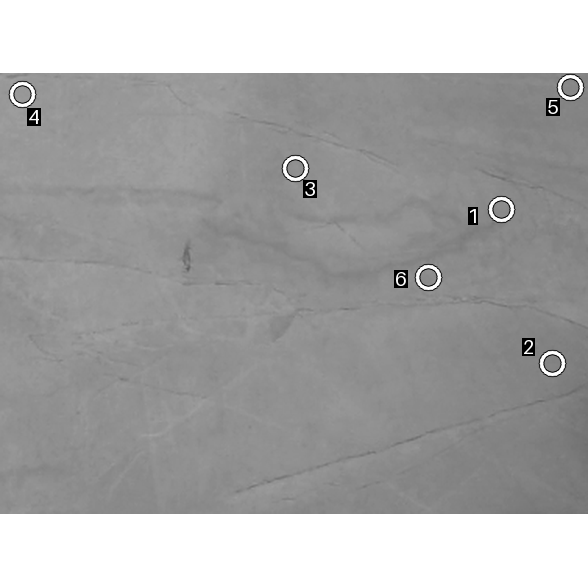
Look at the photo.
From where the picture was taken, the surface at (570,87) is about 27 cm away.
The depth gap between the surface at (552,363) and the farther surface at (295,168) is 6 cm.
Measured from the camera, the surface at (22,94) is 27 cm away.
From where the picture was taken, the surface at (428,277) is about 19 cm away.
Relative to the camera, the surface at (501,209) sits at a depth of 22 cm.
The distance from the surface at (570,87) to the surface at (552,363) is 15 cm.
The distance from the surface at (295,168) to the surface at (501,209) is 8 cm.
